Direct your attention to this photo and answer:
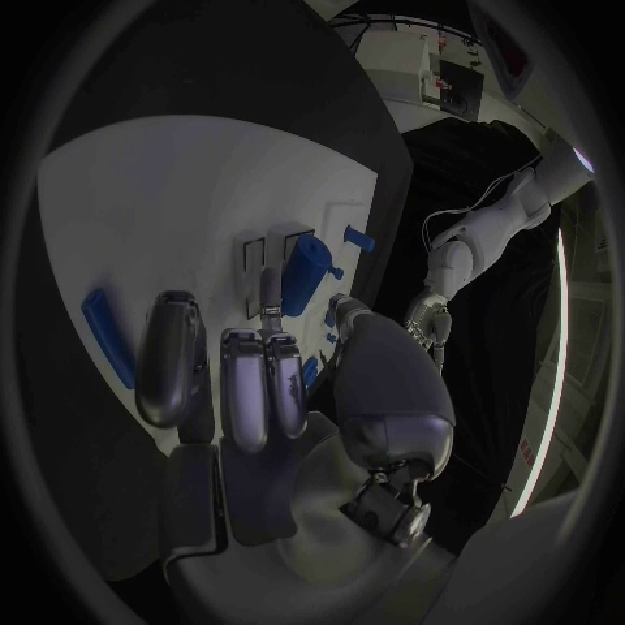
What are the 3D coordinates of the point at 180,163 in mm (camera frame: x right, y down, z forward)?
(-71, -66, 68)

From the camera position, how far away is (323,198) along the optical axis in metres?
0.181

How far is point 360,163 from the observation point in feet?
0.700

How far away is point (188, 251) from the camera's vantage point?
9.3cm

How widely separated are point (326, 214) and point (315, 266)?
0.282 feet

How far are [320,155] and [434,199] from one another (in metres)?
1.176

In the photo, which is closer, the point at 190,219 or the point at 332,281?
the point at 190,219

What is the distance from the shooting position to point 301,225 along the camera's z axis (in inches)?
6.45

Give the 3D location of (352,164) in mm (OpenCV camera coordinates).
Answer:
(60, -159, 200)

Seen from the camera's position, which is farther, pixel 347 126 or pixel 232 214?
pixel 347 126

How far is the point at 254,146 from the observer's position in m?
0.098

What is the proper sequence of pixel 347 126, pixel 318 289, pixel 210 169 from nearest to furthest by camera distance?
pixel 210 169
pixel 347 126
pixel 318 289

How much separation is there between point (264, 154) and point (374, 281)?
22.04 inches

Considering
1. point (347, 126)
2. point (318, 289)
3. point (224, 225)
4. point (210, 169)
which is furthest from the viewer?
point (318, 289)

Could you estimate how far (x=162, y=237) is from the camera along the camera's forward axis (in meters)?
0.076

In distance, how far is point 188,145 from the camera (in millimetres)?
67

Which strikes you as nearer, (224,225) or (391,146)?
(224,225)

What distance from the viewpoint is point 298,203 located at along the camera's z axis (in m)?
0.155

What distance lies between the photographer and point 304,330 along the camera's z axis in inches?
10.65

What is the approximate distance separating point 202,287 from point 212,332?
0.117ft

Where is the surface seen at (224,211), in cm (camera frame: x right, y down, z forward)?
(-5.6, -5.4, 10.3)

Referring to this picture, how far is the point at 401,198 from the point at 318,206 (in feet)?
1.617

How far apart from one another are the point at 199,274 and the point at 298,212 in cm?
10.2
